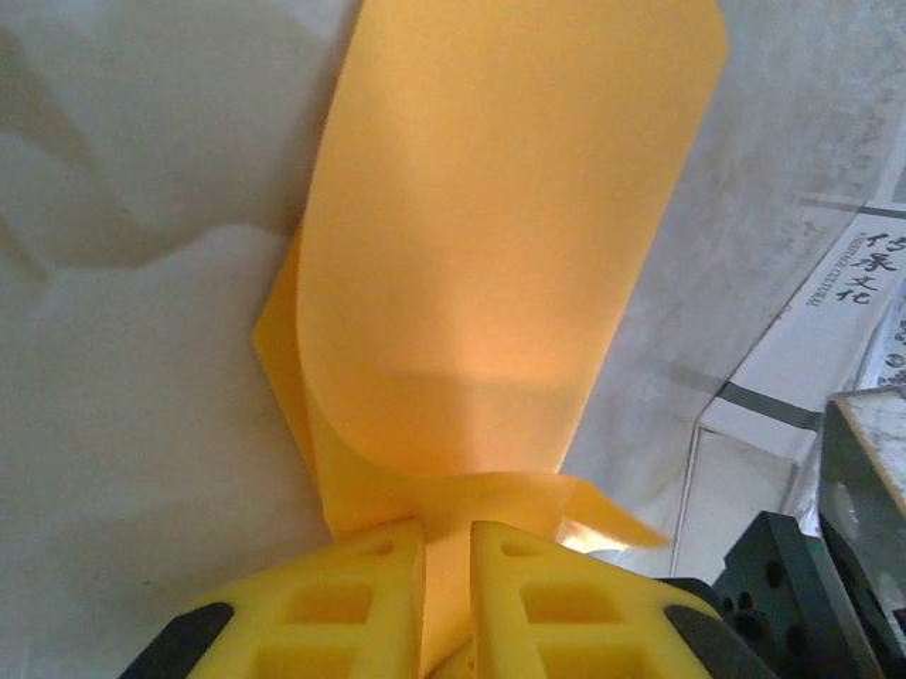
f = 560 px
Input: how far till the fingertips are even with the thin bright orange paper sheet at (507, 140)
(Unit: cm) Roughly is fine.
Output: 3cm from the fingertips.
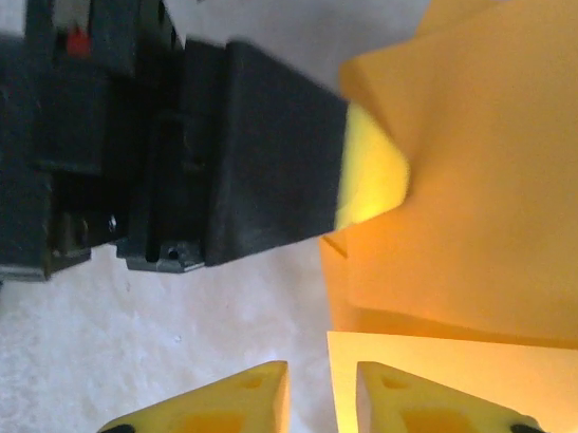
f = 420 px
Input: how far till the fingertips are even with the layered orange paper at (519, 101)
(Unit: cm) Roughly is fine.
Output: 6cm from the fingertips.
